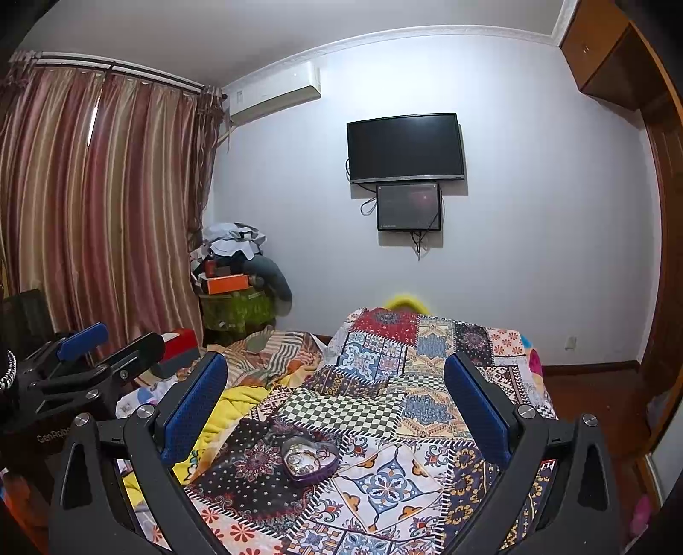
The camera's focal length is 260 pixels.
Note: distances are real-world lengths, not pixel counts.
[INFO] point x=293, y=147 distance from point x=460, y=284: 1.52 meters
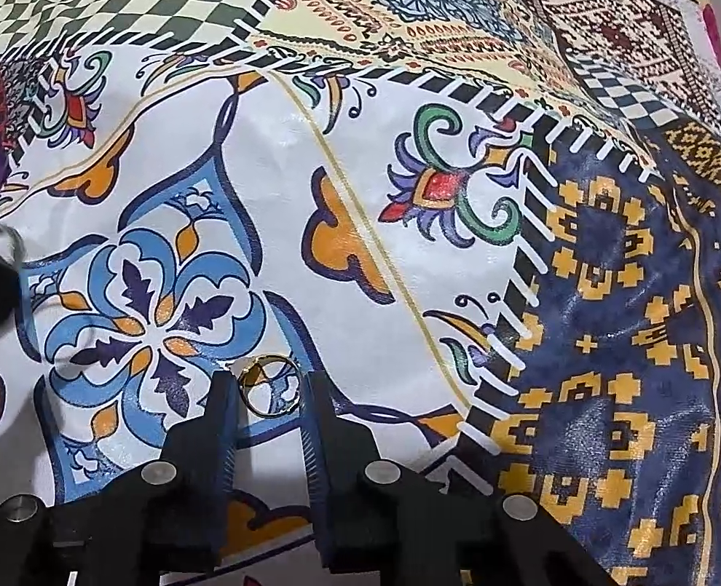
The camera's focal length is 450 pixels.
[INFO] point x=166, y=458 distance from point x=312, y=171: 0.09 meters
